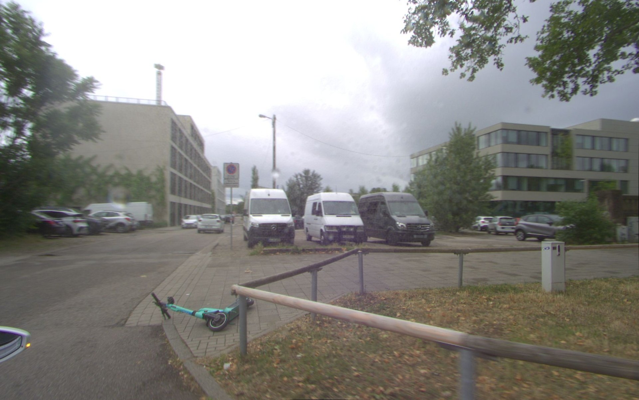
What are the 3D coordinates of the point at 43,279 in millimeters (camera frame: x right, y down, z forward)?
(-6256, 1589, 7381)

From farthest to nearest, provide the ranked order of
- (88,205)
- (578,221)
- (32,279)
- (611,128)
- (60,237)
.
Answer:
(611,128) → (88,205) → (60,237) → (578,221) → (32,279)

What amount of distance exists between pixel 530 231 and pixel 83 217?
26.8m

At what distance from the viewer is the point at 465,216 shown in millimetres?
26514

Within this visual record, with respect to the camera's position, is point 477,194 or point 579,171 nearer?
point 477,194

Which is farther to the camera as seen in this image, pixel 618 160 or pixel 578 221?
pixel 618 160

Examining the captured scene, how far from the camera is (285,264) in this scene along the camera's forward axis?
30.7ft

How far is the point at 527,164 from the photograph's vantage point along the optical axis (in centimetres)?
5766

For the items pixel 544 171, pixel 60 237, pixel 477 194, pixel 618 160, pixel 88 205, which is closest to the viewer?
pixel 60 237

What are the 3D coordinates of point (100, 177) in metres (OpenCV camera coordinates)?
(-26.06, -3.24, 38.72)

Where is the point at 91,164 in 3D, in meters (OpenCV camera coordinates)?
(-27.06, -4.70, 38.61)

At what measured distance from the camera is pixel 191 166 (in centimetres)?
5698

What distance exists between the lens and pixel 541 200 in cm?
5576

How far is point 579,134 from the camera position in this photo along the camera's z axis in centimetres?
5802

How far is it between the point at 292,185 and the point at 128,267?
166 ft

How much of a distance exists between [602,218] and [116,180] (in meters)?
44.3

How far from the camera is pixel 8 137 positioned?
1580 cm

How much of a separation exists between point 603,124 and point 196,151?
264 ft

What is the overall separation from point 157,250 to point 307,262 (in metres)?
6.61

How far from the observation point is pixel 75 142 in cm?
1506

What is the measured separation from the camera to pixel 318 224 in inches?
608

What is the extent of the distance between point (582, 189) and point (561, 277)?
67621mm

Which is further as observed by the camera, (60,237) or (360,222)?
(60,237)
